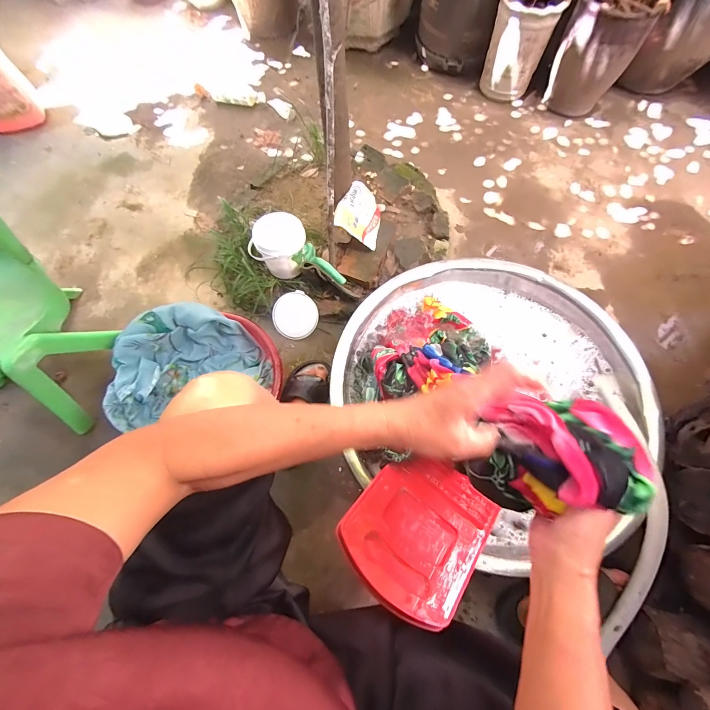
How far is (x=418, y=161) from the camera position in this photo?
115.4 centimetres

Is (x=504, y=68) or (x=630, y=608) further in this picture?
(x=504, y=68)

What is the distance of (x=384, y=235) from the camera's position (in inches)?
38.69

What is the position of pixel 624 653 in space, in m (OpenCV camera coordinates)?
(0.496, 0.550, 0.589)

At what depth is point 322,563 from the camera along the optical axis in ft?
2.254

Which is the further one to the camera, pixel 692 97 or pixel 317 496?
pixel 692 97

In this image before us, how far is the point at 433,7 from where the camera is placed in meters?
1.140

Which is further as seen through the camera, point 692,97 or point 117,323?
point 692,97

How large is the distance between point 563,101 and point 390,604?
158.8 cm

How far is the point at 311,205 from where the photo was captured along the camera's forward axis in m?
1.027

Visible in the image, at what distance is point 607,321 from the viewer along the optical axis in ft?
2.296

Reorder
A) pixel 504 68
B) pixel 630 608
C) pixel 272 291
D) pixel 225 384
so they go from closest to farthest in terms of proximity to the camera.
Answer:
pixel 225 384 → pixel 630 608 → pixel 272 291 → pixel 504 68

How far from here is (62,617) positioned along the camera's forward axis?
0.181 m

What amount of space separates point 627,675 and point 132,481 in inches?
35.40

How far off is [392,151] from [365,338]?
843 millimetres

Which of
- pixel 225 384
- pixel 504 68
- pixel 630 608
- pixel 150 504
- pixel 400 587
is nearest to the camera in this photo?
pixel 150 504

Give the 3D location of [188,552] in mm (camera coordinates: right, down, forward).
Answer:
(-180, 215, 353)

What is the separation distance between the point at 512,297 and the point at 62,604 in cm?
86.2

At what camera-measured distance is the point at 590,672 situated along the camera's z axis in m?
0.261

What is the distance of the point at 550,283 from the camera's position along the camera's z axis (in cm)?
74.4

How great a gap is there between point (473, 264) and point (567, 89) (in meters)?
0.902

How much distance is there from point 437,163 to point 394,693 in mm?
1339

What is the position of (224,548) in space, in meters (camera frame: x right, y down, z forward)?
(-0.150, 0.222, 0.374)
